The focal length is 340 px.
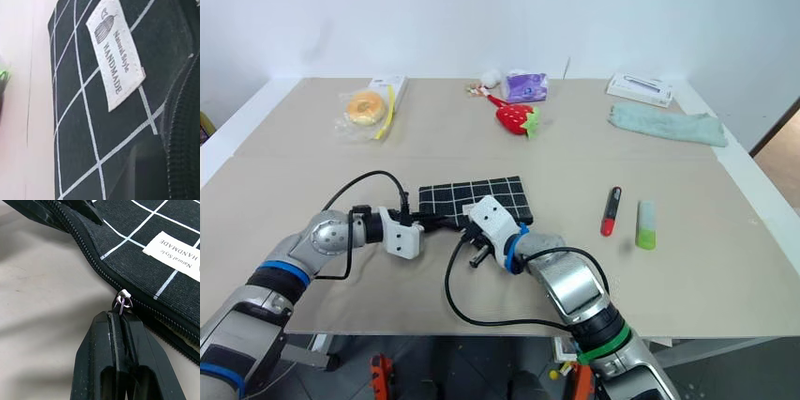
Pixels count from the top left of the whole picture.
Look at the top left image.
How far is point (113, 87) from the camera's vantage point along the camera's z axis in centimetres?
14.0

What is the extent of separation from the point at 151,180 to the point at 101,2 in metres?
0.12

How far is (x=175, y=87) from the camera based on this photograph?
89mm

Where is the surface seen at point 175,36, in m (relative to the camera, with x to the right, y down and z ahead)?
(0.024, -0.020, 0.109)

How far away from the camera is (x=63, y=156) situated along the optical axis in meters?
0.17

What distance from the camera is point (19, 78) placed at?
0.35m

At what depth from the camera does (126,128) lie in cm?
12.6

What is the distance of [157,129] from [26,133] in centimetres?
20.1

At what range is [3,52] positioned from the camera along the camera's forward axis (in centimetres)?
42.6

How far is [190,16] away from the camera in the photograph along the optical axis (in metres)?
0.11

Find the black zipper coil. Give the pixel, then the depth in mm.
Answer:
(188, 181), 64 mm

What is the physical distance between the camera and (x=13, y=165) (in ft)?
1.01

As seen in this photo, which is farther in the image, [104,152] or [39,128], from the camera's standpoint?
[39,128]

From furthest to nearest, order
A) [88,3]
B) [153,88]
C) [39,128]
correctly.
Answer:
1. [39,128]
2. [88,3]
3. [153,88]

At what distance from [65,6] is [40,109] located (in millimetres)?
92

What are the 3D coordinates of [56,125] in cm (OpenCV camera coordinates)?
(-2.4, 1.4, 18.9)

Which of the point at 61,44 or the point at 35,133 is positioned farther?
the point at 35,133
